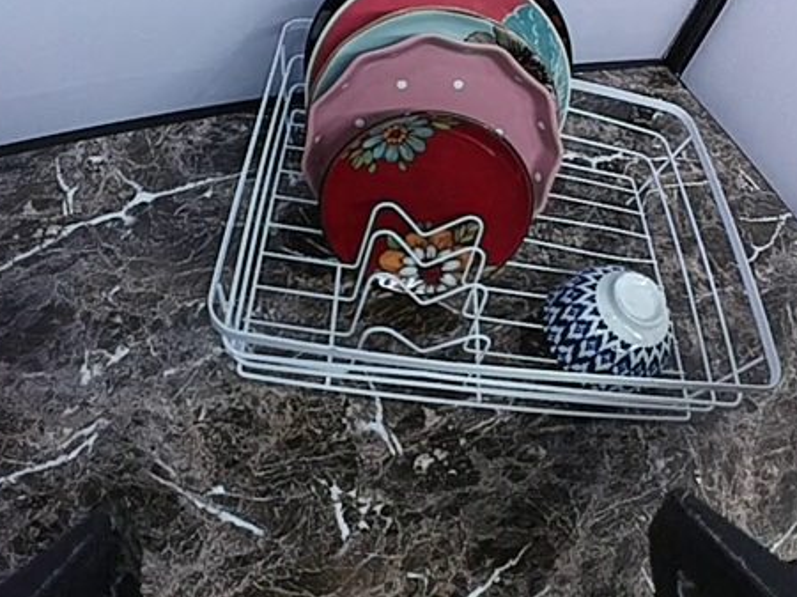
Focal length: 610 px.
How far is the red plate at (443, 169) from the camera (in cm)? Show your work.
Actual size ≈ 15.0 cm
Edge pixels: (323, 187), (530, 190)
Size in the image = √((530 − 323)² + (190 − 187)²) = 207 px
Distance from the camera = focal length × actual size / size in the image = 610 × 15.0 / 207 = 44.2 cm
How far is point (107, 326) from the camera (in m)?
0.420
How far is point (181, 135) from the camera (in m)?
0.554
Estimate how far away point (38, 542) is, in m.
0.312
